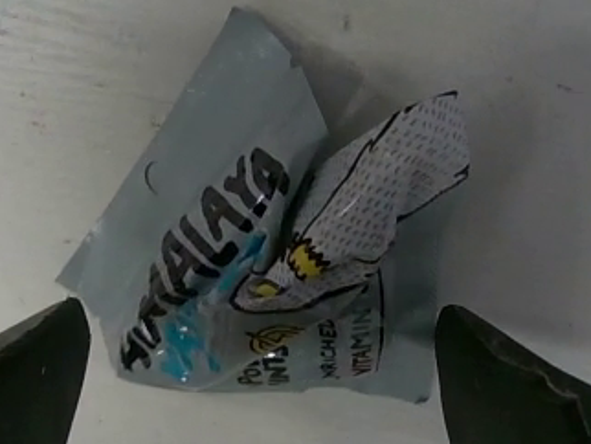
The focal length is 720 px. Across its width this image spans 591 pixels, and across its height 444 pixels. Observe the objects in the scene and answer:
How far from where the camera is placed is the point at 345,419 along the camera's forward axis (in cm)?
17.9

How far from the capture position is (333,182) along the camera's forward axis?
0.420 feet

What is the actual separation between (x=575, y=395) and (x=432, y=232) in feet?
0.189

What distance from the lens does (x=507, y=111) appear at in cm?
13.2

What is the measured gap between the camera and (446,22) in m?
0.128

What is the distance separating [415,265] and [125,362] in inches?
2.77

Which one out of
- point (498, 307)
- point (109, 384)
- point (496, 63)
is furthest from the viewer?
point (109, 384)

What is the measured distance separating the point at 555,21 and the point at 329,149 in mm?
48

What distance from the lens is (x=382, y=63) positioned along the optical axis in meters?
0.135

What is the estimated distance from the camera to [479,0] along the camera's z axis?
125 millimetres

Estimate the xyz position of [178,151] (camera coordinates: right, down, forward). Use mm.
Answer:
(-25, -15, 156)

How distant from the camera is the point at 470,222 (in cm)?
14.5

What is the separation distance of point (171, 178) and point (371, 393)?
0.229 ft

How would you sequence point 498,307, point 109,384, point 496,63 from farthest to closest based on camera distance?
1. point 109,384
2. point 498,307
3. point 496,63

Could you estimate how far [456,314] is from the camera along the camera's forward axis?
0.138m

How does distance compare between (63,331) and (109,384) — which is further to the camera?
(109,384)

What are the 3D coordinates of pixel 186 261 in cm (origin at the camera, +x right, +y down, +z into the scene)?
(-2.3, 0.8, 14.9)

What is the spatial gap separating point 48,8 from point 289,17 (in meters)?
0.052

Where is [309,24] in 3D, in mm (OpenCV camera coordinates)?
(3, -37, 136)

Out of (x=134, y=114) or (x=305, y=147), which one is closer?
(x=305, y=147)

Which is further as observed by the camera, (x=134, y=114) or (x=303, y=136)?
(x=134, y=114)

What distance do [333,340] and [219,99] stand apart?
0.180 feet

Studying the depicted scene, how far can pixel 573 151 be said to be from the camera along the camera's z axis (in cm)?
13.2
